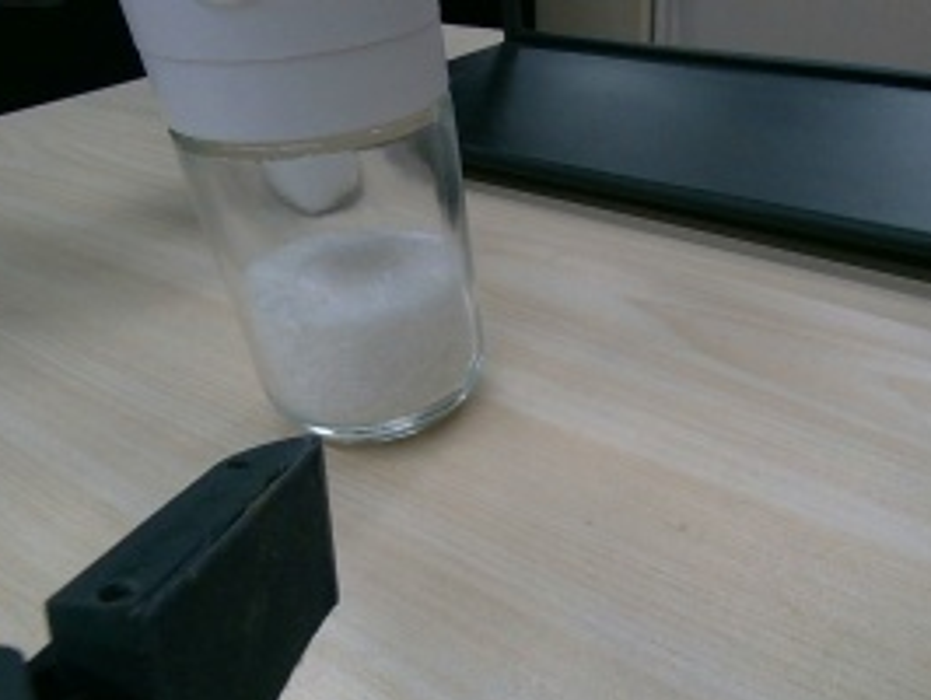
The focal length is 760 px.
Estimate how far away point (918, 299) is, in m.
0.251
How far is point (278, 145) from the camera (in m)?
0.143
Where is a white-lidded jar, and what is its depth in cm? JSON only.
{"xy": [302, 82], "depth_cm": 13.6}
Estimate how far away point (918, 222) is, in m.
0.273
